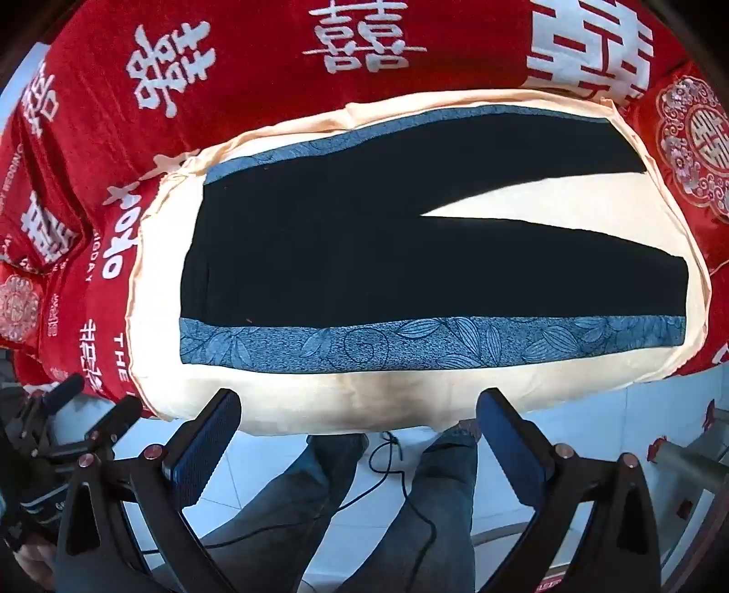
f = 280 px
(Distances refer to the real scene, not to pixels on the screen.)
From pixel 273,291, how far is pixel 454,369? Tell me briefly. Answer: About 0.253 metres.
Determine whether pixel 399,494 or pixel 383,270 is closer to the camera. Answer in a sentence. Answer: The nearer one is pixel 383,270.
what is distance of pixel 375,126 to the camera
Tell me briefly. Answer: Looks like 0.411 metres.
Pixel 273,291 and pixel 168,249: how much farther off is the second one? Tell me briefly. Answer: 0.085 metres more distance.
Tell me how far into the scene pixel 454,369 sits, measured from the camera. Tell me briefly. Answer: Maybe 0.321 metres.
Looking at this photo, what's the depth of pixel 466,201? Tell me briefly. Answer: Roughly 0.341 metres.
